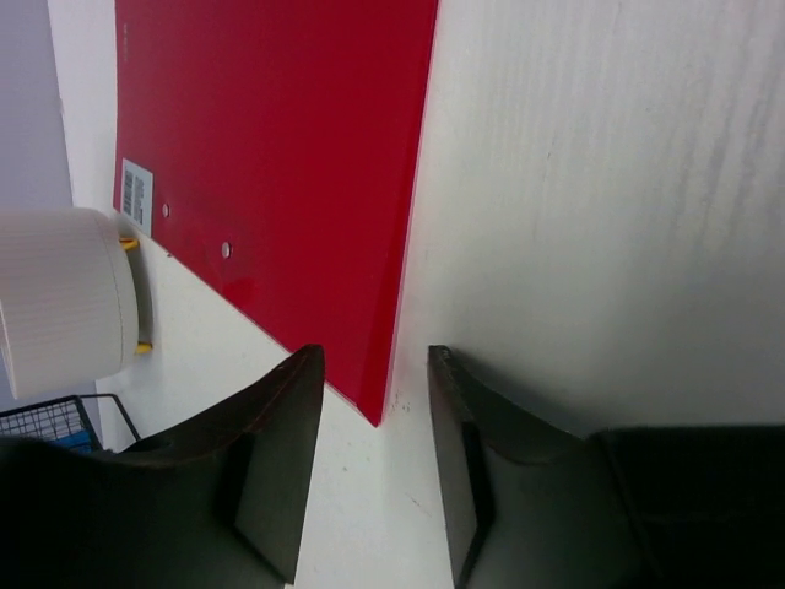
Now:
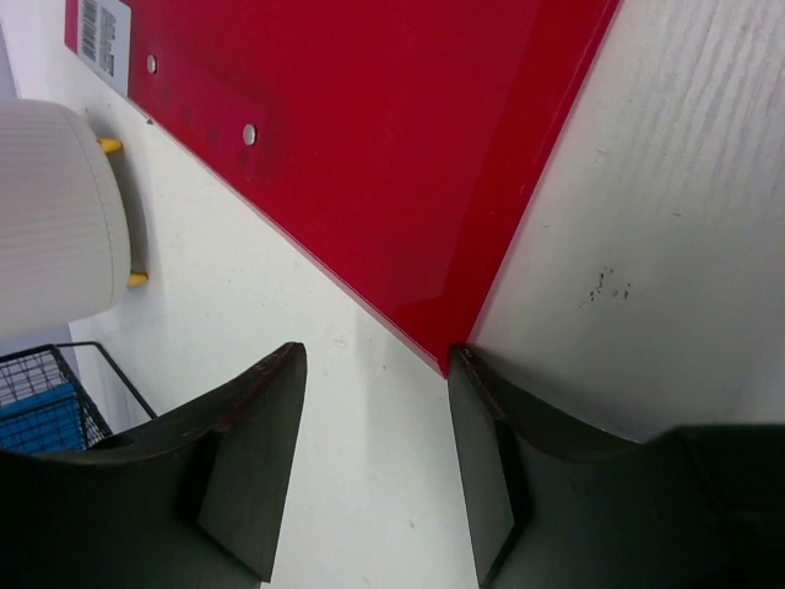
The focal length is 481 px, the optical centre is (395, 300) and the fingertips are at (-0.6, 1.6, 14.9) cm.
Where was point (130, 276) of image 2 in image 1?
[138, 344]
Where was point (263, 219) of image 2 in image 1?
[234, 310]
